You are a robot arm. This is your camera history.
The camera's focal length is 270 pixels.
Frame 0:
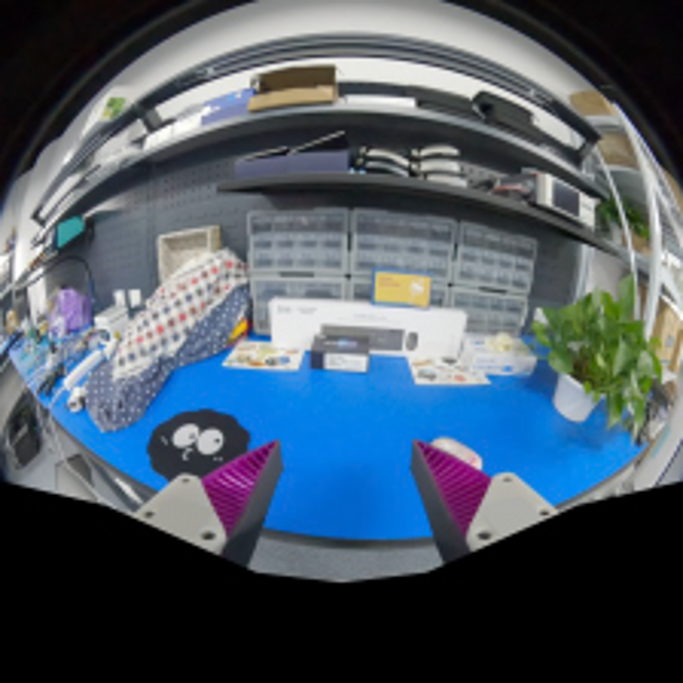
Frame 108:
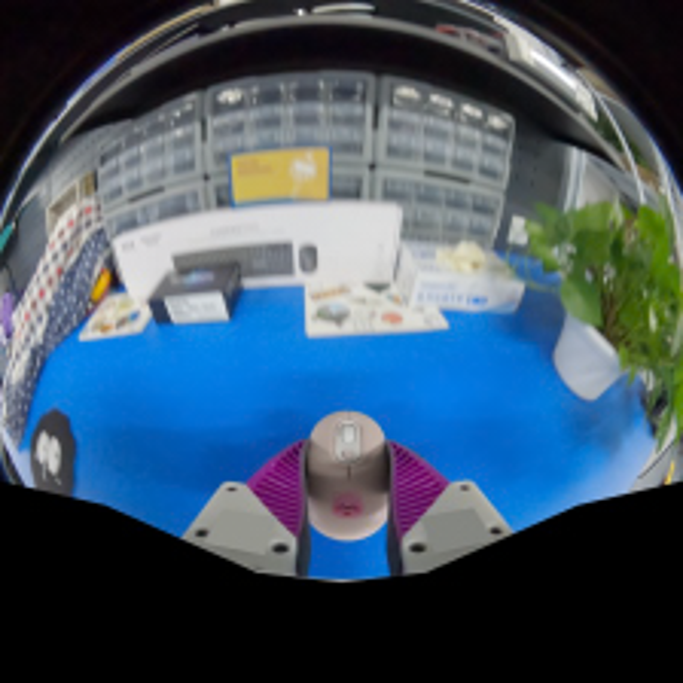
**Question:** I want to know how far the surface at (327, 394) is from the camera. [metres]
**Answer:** roughly 0.290 meters

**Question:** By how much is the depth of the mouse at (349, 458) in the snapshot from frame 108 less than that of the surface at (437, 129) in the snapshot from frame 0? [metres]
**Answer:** 0.426 meters

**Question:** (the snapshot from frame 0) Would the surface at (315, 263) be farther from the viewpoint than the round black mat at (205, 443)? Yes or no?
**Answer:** yes

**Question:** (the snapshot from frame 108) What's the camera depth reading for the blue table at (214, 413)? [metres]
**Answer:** roughly 0.262 meters

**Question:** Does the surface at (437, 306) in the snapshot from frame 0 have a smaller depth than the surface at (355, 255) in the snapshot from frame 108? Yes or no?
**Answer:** no

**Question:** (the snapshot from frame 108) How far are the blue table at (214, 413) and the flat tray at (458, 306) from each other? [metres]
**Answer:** roughly 0.396 meters

